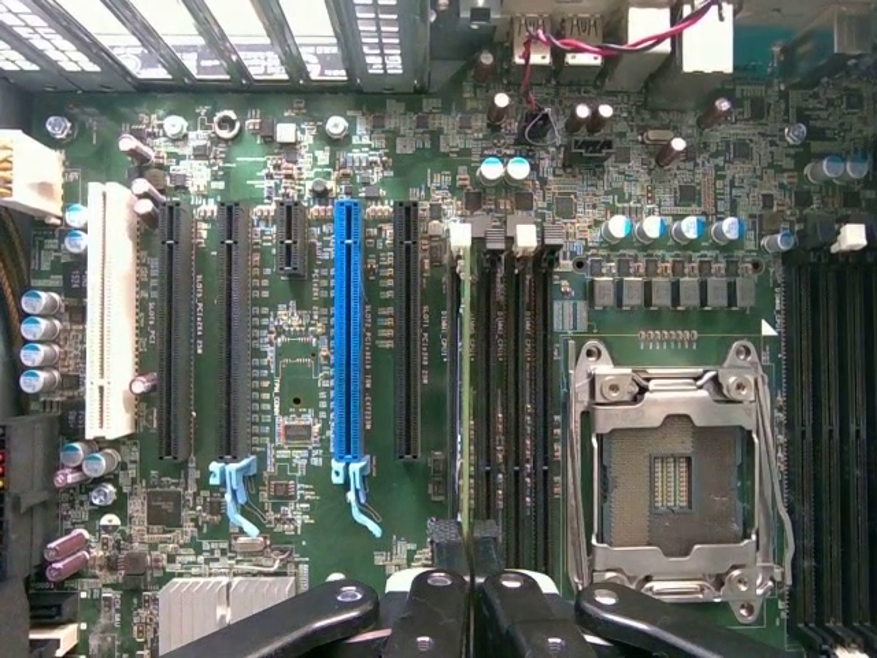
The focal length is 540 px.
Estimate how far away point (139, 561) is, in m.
0.19
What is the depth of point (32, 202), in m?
0.18
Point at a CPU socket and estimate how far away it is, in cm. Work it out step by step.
Pixel: (677, 473)
Endpoints: (567, 482), (777, 482)
Size in pixels = 777 − 567 = 210 px
Real size ≈ 7.9 cm
Distance from the camera = focal length × real size ÷ size in pixels = 540 × 7.9 ÷ 210 = 20.3 cm
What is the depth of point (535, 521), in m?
0.20
